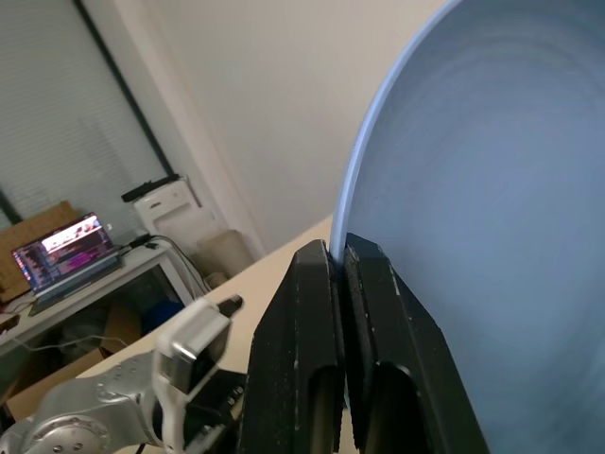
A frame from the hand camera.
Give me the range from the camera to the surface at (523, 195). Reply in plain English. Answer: Estimated at 132 mm.
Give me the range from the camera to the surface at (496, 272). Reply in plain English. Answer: Estimated at 130 mm.
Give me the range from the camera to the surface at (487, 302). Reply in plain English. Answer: Estimated at 129 mm.
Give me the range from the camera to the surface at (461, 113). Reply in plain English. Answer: Estimated at 119 mm.
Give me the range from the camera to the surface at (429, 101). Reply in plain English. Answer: Estimated at 111 mm.
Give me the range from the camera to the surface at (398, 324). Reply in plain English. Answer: Estimated at 66 mm.
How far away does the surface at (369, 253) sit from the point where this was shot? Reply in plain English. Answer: 80 mm, roughly.
